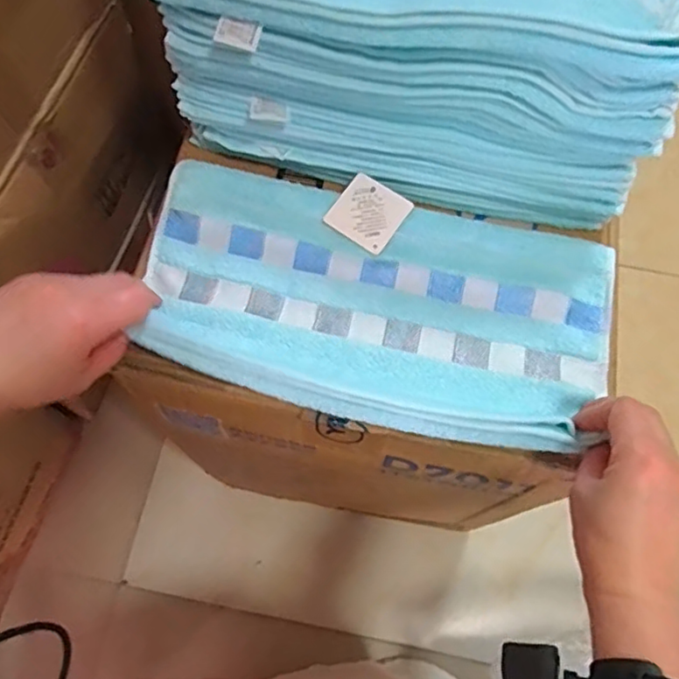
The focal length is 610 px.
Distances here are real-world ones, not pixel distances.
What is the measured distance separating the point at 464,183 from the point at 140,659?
672 mm

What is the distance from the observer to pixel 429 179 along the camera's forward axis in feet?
1.538

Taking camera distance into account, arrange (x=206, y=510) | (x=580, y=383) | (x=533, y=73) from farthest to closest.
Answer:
(x=206, y=510)
(x=580, y=383)
(x=533, y=73)

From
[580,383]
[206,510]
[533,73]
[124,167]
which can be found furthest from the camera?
[206,510]

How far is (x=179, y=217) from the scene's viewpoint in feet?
1.472

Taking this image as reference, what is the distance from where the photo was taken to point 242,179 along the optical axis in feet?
1.538

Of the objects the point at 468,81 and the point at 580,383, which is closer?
the point at 468,81

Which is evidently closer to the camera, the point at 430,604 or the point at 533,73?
the point at 533,73

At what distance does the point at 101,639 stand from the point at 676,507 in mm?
695

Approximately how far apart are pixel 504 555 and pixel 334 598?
23.4 centimetres

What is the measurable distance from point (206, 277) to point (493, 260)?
20.9 centimetres

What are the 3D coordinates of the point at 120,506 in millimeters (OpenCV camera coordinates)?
(-296, 225, 822)

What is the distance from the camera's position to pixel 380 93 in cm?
40.3

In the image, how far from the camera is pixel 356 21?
1.154 feet

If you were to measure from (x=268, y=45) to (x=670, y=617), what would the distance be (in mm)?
394

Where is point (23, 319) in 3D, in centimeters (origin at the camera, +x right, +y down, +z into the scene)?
(-17.9, -1.1, 34.6)

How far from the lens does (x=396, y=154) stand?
452 mm

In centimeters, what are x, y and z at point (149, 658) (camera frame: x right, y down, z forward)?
(-23.2, 39.0, 74.5)

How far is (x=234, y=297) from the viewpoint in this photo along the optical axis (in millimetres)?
433

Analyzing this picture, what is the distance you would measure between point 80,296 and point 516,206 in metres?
0.323

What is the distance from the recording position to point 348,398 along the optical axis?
0.393 metres

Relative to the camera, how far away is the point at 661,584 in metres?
0.309
